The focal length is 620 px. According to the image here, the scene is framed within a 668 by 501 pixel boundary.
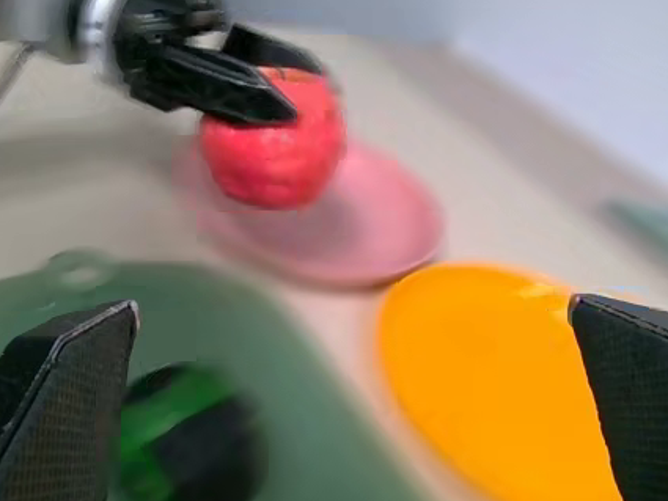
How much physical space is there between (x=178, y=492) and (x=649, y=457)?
17.1 centimetres

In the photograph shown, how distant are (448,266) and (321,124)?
154 mm

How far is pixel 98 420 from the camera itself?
80 mm

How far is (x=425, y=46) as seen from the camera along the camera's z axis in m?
0.87

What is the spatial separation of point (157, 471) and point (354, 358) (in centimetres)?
15.5

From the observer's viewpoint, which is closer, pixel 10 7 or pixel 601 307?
pixel 601 307

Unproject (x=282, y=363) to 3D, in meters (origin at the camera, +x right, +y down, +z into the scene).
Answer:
(-0.028, 0.061, 0.327)

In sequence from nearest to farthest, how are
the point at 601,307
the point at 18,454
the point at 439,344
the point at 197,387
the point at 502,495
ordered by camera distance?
1. the point at 18,454
2. the point at 601,307
3. the point at 197,387
4. the point at 502,495
5. the point at 439,344

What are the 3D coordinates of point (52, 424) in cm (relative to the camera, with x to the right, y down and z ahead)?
(-3.2, 2.0, 6.6)

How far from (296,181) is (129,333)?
225 mm

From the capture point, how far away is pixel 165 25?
0.990ft

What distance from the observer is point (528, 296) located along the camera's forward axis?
0.43 metres

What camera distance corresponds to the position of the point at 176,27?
306 mm

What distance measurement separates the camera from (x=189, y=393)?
226mm

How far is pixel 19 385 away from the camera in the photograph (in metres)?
0.07

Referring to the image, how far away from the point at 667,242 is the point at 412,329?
32.9 cm

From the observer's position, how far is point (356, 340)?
0.36 metres

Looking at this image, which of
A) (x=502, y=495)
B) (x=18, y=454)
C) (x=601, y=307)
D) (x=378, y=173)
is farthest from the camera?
(x=378, y=173)

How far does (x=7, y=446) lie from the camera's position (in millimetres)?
58

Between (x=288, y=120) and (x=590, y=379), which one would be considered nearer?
(x=590, y=379)

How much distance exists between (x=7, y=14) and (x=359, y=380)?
25.7 cm

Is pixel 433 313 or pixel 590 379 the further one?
pixel 433 313

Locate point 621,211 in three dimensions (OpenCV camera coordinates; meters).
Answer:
(0.275, -0.037, 0.615)
